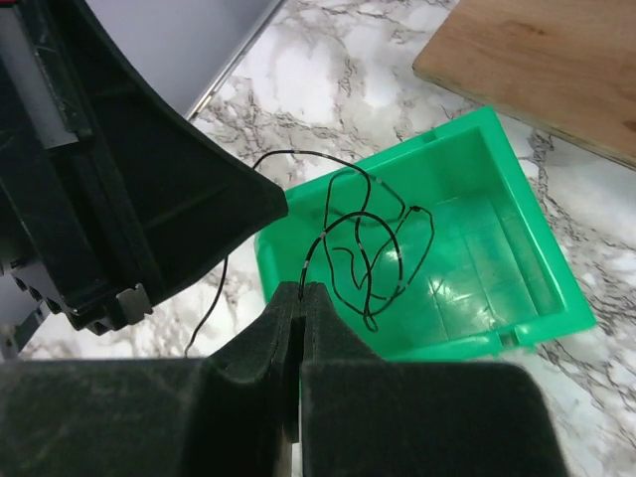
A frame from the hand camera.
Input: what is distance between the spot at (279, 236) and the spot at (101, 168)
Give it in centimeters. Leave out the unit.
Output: 18
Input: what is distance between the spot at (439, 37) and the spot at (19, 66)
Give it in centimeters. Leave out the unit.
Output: 30
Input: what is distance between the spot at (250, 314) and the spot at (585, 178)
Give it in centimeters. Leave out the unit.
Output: 26
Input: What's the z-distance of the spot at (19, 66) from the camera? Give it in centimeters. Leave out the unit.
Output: 8
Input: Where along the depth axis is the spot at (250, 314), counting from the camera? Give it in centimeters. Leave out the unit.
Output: 32
